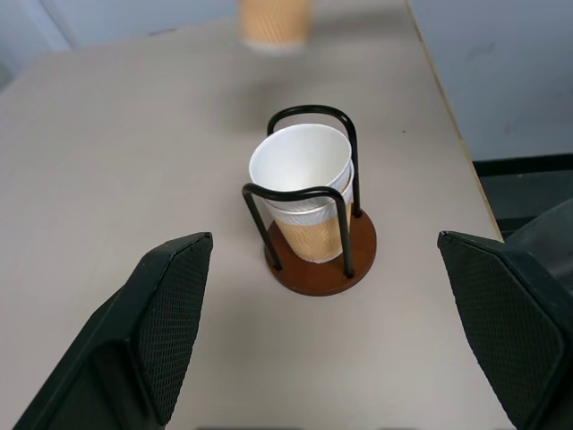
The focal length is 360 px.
* **pixel x=288, y=272/pixel x=118, y=313 closer to camera:** pixel x=118, y=313
* **deeper object, pixel x=312, y=128 vs pixel x=463, y=319:** pixel x=312, y=128
* **viewer distance to pixel x=146, y=321:** 63 mm
* **farther from camera (pixel x=320, y=404 vs pixel x=203, y=245):** pixel x=320, y=404
